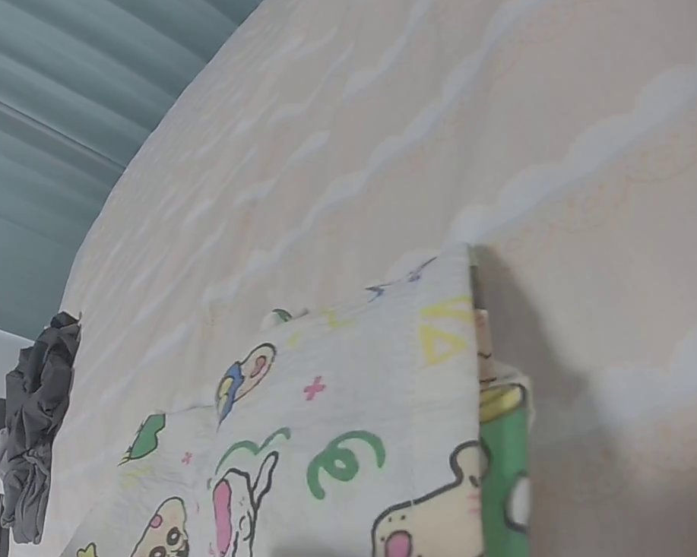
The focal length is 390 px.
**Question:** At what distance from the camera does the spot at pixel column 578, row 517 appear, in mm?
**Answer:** 81mm

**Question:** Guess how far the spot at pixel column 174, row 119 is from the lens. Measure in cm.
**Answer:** 98.1cm

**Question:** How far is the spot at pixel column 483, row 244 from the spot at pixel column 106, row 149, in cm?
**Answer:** 186.0cm

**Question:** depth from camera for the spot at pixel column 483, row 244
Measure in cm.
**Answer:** 13.9cm

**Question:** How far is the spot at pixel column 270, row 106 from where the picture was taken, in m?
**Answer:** 0.387m

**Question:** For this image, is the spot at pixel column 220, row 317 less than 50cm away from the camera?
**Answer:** Yes

